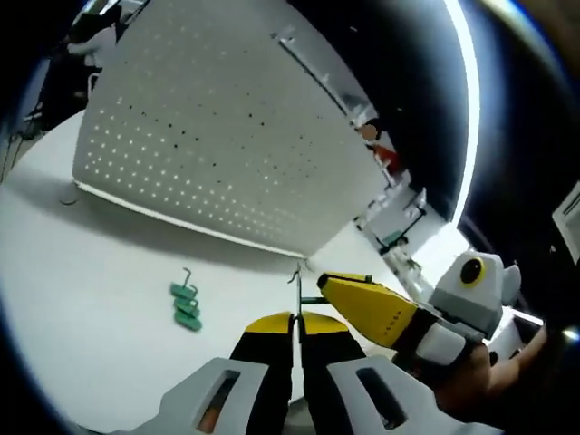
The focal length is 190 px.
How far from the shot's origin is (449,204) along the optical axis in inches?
148.04

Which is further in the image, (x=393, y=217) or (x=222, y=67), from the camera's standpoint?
(x=393, y=217)

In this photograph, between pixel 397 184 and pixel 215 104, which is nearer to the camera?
pixel 215 104

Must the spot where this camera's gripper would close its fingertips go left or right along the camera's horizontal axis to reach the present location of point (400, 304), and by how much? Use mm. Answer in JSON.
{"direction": "right", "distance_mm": 52}

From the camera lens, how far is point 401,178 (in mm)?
4279

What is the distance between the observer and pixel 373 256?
1635mm

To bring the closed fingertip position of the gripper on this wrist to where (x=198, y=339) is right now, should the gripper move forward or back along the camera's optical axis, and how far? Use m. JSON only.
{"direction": "forward", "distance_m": 0.094}

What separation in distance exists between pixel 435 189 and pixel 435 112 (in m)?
2.55

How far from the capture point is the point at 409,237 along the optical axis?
15.098 feet

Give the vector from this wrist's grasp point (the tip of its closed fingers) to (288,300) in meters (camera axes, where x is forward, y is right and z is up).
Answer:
(0.311, -0.008, -0.137)

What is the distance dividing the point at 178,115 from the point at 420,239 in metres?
5.60

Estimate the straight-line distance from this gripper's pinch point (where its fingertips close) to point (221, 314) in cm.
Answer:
22.5

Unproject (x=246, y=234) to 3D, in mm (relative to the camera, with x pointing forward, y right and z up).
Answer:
(459, -112, -30)

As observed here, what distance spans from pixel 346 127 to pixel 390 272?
68.13 inches

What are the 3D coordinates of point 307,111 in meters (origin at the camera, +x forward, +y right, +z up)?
(0.298, 0.025, 0.192)

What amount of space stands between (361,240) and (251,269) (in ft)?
4.86

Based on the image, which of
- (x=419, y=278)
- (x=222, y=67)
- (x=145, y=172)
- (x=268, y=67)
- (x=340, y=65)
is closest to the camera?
(x=222, y=67)

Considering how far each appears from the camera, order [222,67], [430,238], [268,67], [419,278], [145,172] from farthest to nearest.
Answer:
[430,238], [419,278], [145,172], [268,67], [222,67]

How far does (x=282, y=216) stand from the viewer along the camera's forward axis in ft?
1.52

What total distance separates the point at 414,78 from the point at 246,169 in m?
2.92

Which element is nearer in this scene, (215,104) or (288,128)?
(215,104)

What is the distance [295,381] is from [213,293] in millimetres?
223

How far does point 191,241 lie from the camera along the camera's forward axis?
354 mm

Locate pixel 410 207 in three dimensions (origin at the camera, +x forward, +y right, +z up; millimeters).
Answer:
(1916, 1337, 158)

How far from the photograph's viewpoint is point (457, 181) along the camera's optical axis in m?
2.94

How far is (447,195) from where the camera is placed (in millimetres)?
3638

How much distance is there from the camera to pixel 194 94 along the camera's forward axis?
207 millimetres
